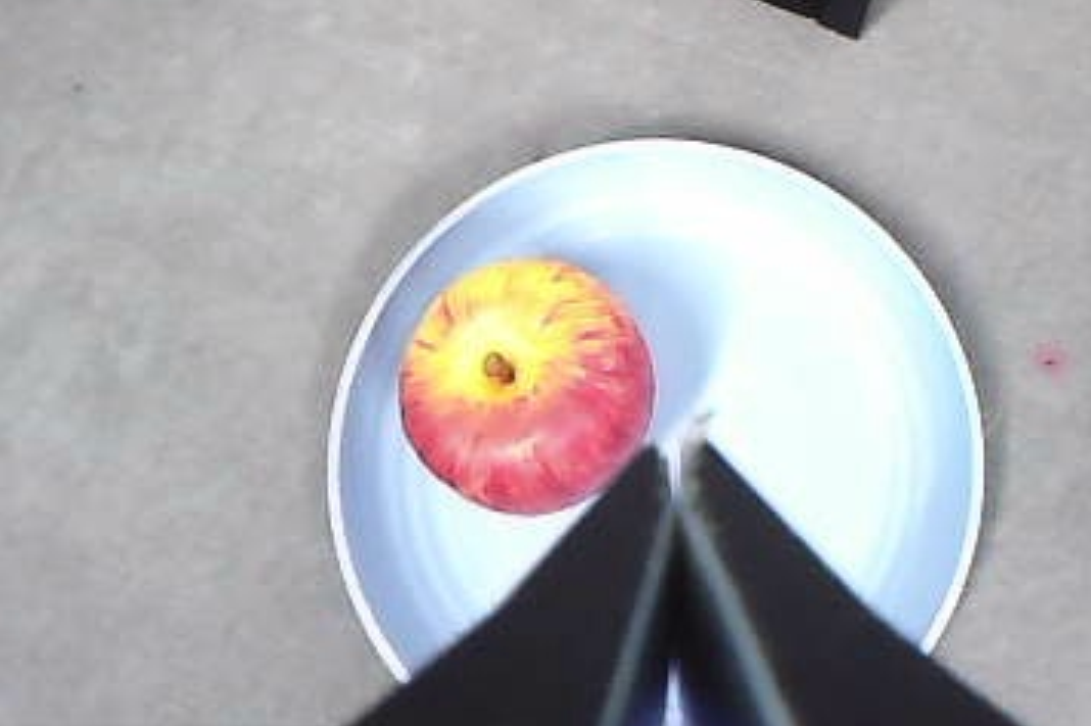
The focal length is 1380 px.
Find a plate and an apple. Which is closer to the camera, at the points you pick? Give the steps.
Plate: pixel (798, 332), depth ≈ 45.5 cm
Apple: pixel (525, 369), depth ≈ 38.9 cm
Comparison: 38.9 < 45.5
Closer: apple
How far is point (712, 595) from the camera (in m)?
0.101
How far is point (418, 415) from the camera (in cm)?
39.2
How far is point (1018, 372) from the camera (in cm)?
45.3
